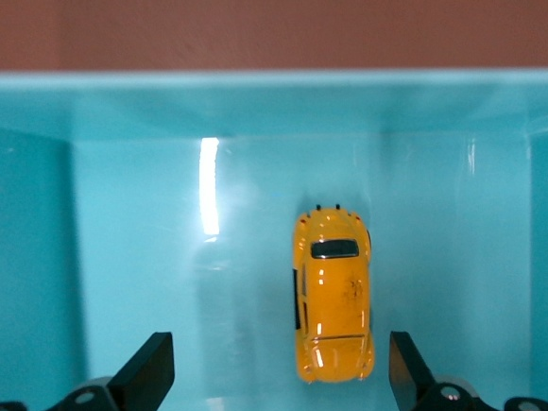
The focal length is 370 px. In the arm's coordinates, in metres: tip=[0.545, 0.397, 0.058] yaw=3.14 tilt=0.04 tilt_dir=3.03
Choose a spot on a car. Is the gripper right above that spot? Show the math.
Car: at (333, 296)
Spot straight below the gripper: (284, 288)
Offset right in the picture ~ 0.026 m
Offset up in the picture ~ 0.009 m (as if seen from straight overhead; perspective puts the point's pixel below the landing spot)
Picture right, in the arm's axes = (cos(yaw), sin(yaw)) = (cos(3.14), sin(3.14)) = (-1.000, 0.002)
Picture up, in the arm's axes = (-sin(yaw), cos(yaw)) = (-0.002, -1.000)
Move = offset right * picture right + offset up * picture up = 0.026 * (-1.000, 0.002) + 0.009 * (-0.002, -1.000) = (-0.026, -0.009) m
Target = tip + move = (0.545, 0.397) + (-0.026, -0.009) = (0.519, 0.388) m
Length of the move = sqrt((-0.026)**2 + (-0.009)**2) = 0.028 m
Lined up (within 0.02 m)? 0.028 >= 0.02, so no
